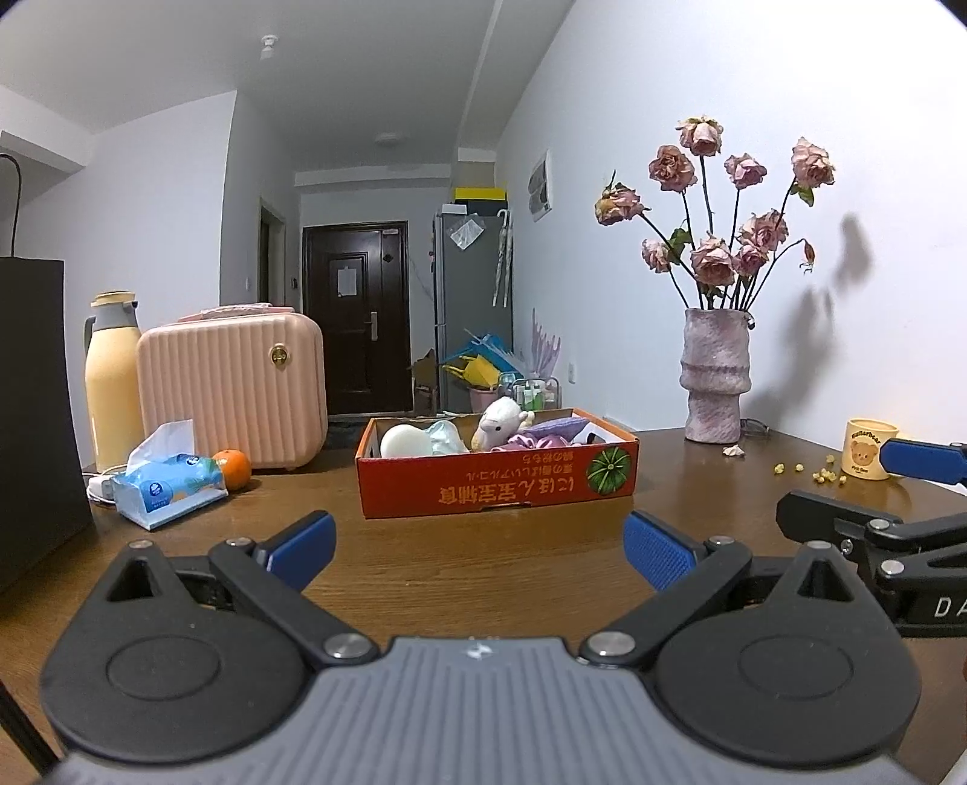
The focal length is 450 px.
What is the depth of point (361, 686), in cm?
4.9
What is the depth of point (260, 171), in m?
3.06
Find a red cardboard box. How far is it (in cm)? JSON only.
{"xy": [521, 478], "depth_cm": 50.2}
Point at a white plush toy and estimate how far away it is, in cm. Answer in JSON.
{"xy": [501, 421], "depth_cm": 59.6}
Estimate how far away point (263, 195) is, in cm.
321.1
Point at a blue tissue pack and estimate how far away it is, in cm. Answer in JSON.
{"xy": [159, 491], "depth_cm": 42.0}
